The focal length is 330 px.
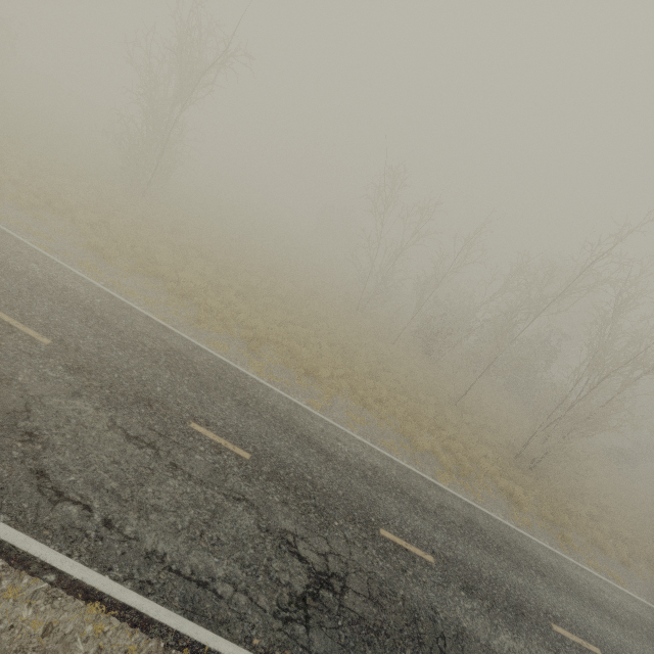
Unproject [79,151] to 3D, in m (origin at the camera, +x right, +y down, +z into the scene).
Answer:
(-18.38, -13.00, 24.25)

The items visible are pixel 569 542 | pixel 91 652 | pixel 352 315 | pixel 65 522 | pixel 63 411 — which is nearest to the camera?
pixel 91 652

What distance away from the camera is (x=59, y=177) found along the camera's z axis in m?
17.8

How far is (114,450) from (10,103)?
1290 inches

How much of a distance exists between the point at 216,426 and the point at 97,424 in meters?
2.72

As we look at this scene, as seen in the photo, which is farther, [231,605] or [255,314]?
[255,314]

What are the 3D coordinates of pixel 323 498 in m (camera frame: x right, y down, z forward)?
(-0.10, 4.61, 8.81)

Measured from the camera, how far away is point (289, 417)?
434 inches

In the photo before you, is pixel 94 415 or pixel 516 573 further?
pixel 516 573

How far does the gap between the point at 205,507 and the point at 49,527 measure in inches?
102

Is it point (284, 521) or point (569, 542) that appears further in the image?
point (569, 542)

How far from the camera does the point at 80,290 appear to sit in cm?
1075

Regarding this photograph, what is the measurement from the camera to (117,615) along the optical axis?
5.04 meters

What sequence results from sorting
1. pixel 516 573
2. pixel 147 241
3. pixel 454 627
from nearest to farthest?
pixel 454 627 → pixel 516 573 → pixel 147 241

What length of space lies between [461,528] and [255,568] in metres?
7.60

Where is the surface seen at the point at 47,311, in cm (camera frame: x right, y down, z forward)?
(-783, -44, 916)

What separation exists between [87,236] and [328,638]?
651 inches

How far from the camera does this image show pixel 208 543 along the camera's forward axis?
6.43 meters

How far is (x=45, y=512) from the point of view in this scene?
5516 mm

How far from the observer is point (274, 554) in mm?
6906

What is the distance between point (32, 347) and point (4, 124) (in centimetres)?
2302

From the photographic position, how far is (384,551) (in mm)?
8438
